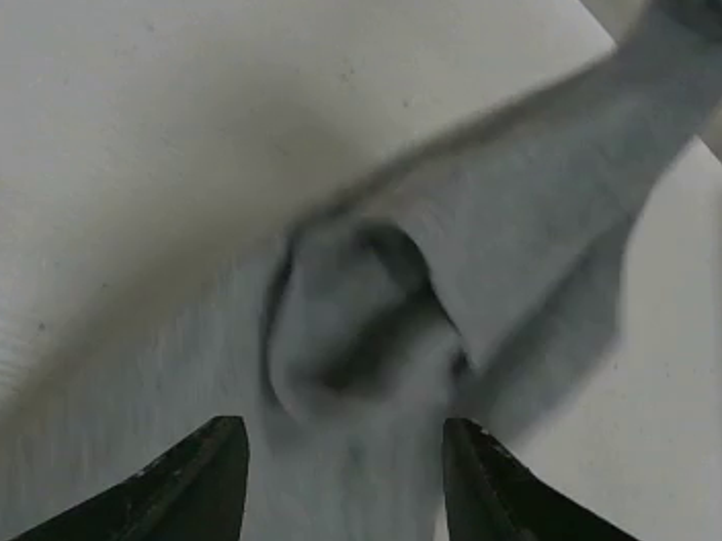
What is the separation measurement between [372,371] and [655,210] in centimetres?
37.1

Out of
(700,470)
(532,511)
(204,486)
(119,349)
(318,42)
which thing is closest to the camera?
(532,511)

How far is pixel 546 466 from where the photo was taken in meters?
0.461

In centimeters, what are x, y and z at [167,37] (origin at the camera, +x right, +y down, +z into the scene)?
(-8.1, -9.7, 34.5)

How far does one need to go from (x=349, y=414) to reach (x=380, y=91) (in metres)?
0.178

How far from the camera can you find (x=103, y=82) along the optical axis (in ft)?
1.047

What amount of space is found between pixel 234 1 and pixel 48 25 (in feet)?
0.314

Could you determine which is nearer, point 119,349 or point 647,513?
point 119,349

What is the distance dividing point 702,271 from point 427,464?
398 millimetres

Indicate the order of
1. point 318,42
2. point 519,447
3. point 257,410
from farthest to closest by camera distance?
point 519,447, point 318,42, point 257,410

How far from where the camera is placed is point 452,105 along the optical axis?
476mm

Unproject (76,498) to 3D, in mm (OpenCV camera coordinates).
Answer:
(-98, 78, 268)

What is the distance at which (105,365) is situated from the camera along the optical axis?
11.31 inches

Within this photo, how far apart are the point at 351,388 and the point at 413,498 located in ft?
0.217

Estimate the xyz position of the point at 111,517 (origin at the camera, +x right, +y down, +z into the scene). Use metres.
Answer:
(-0.030, 0.030, 0.093)

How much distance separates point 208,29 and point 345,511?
221 mm

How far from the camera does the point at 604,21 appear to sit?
0.646m

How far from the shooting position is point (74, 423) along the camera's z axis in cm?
27.3

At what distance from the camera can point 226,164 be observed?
1.151 feet

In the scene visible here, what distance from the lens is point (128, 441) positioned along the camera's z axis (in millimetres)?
286

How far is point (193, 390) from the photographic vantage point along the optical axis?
31.0 cm

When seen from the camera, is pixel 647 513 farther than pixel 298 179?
Yes

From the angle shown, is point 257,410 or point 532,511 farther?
point 257,410
